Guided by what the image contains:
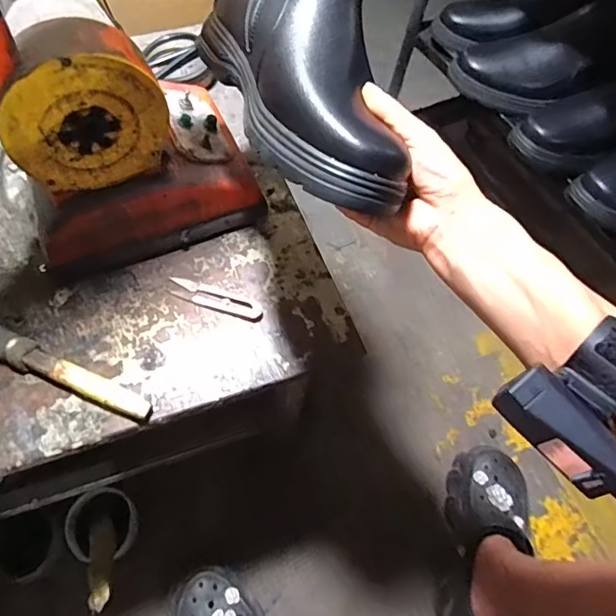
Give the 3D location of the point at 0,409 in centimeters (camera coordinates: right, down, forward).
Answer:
(-27.1, 8.8, 43.4)

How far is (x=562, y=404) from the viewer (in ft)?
0.978

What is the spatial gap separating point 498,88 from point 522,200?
1.513 feet

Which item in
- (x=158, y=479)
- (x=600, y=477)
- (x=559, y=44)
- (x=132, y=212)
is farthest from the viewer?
(x=158, y=479)

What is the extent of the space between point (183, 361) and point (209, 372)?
27mm

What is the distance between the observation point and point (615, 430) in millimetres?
310

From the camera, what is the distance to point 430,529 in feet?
2.629

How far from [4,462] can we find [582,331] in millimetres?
437

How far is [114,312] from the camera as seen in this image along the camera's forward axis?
492 mm

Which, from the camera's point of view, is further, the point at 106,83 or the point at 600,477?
the point at 106,83

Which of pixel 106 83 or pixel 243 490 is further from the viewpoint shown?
pixel 243 490

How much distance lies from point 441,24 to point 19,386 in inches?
29.20

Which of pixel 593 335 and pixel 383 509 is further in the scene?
pixel 383 509

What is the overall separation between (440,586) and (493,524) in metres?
0.120

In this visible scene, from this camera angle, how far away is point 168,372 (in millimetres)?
471

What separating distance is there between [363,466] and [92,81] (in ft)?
2.254

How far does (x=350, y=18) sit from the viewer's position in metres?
0.346

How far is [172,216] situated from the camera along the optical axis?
19.48 inches

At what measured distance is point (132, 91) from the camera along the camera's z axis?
0.372 metres

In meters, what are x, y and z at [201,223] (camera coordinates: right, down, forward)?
(-0.115, -0.091, 0.522)

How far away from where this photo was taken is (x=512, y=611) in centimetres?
65.4

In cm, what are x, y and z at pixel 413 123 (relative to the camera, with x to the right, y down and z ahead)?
(7.1, -12.8, 34.4)

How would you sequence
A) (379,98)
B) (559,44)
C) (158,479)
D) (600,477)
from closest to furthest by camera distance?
(600,477) < (379,98) < (559,44) < (158,479)
